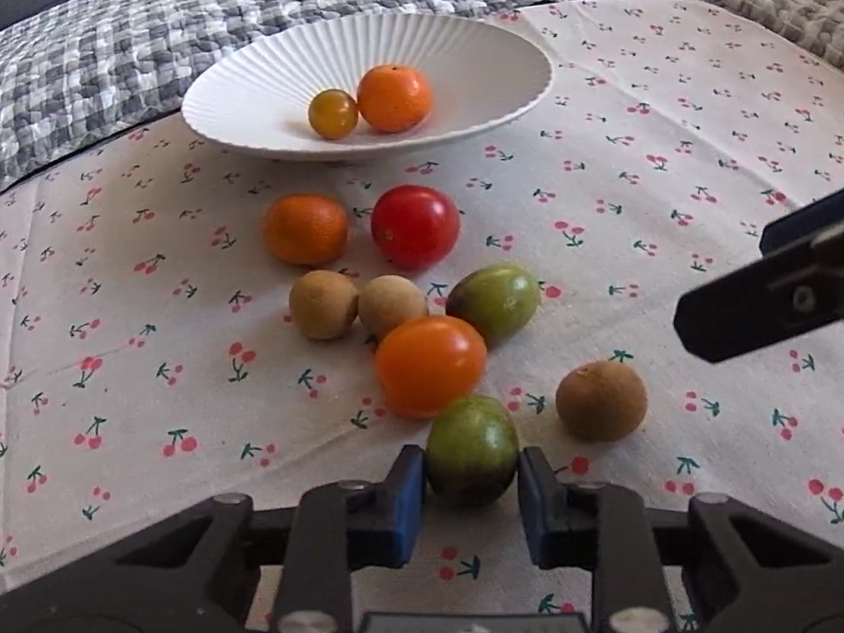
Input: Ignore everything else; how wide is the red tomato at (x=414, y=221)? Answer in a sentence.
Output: From the image, the width of the red tomato at (x=414, y=221) is estimated at 1.5 in.
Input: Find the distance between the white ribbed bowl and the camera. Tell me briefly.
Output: The white ribbed bowl sits 12.9 in from the camera.
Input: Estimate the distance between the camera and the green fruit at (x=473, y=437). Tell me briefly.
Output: The green fruit at (x=473, y=437) sits 5.8 in from the camera.
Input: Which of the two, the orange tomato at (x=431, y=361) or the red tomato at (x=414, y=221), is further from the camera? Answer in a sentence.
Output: Of the two, the orange tomato at (x=431, y=361) and the red tomato at (x=414, y=221), the farther is the red tomato.
